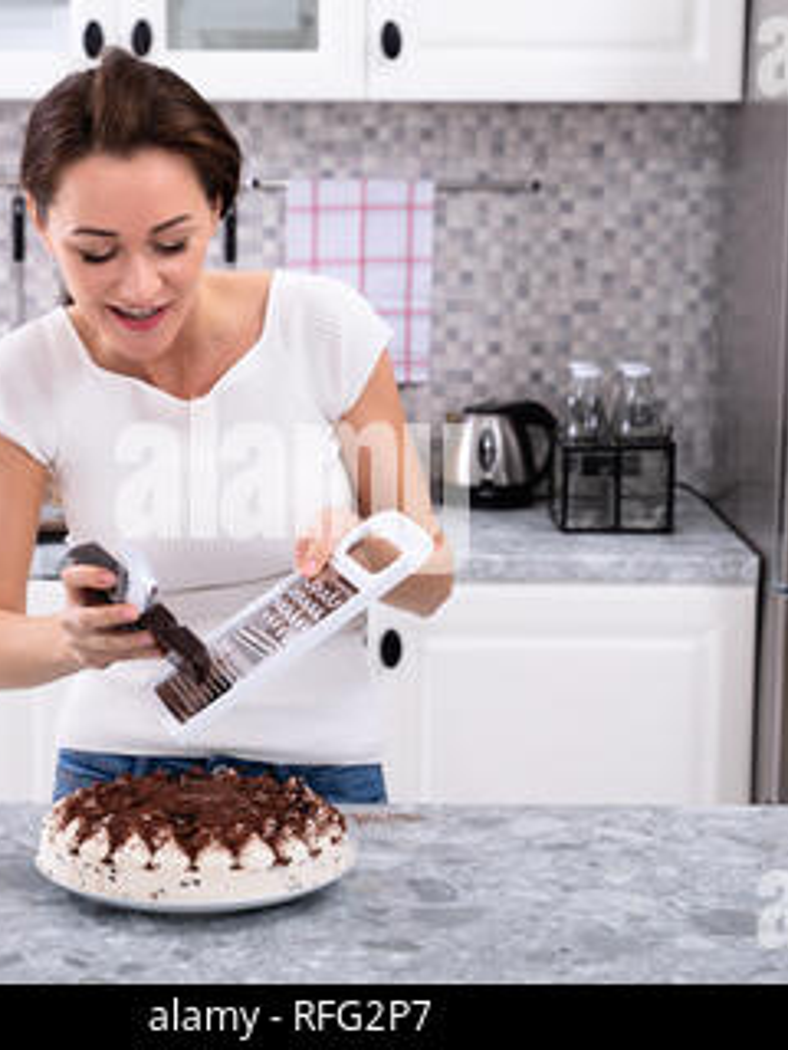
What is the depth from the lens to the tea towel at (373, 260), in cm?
307.4
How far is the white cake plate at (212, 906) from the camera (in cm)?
124.6
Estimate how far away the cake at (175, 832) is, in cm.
126.3
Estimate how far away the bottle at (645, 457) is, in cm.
284.0
